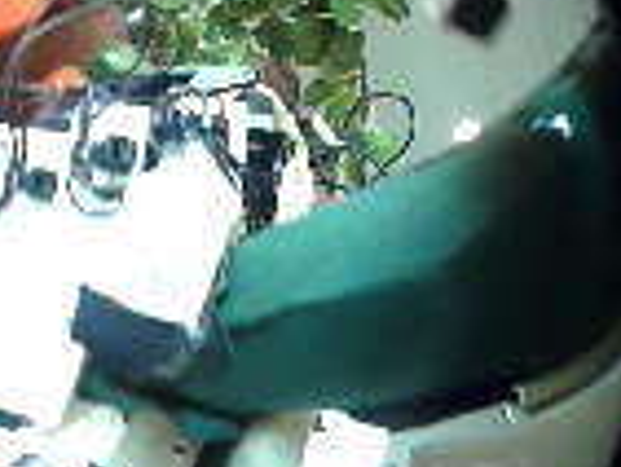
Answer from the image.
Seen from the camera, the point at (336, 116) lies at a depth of 1.84m.
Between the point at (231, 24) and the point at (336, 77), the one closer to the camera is the point at (336, 77).
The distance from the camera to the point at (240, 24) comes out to 1.85m.
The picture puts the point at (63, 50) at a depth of 2.08m.
